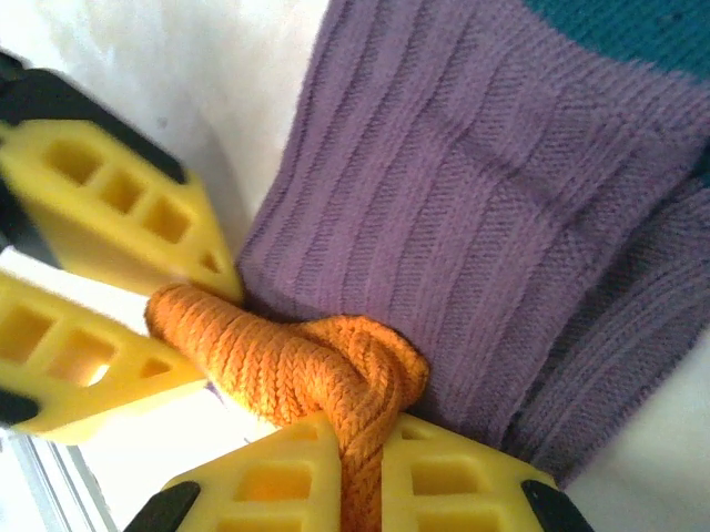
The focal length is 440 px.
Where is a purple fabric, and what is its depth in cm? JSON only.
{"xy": [477, 161], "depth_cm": 7.9}
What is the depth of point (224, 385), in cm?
9.2
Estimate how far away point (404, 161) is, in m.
0.089
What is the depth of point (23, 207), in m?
0.105
